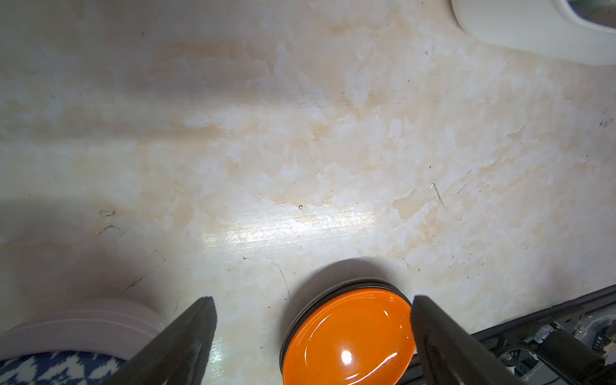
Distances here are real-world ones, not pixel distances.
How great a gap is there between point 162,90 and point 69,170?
78 mm

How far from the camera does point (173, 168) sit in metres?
0.165

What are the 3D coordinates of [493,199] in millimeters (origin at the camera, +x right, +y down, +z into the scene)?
(226, 8, 271)

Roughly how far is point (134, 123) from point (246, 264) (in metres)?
0.134

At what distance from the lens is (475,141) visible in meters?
0.237

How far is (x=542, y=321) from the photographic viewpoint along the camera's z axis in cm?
37.9

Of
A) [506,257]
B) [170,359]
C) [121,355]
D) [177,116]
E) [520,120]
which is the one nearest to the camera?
[170,359]

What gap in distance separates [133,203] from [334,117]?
6.48 inches

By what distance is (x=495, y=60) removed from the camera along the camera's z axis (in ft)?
0.696

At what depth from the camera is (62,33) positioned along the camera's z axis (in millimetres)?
128

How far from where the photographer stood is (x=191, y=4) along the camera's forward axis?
139 mm

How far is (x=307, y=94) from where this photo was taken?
0.174 meters

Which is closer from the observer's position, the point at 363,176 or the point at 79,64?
the point at 79,64

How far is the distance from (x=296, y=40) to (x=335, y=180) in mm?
108

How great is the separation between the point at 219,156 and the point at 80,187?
0.302ft

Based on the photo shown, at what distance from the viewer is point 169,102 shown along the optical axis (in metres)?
0.152

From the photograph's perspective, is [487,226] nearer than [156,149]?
No

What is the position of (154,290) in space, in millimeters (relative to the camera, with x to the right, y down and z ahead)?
(-127, 76, 190)

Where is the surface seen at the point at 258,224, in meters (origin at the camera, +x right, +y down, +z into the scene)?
(-0.043, 0.026, 0.197)

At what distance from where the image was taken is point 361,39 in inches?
6.77

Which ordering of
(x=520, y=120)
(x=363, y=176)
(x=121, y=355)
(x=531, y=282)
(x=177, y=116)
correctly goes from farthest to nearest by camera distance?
(x=531, y=282) → (x=520, y=120) → (x=363, y=176) → (x=177, y=116) → (x=121, y=355)

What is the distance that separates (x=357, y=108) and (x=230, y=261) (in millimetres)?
166

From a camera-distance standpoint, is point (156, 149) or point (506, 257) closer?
point (156, 149)
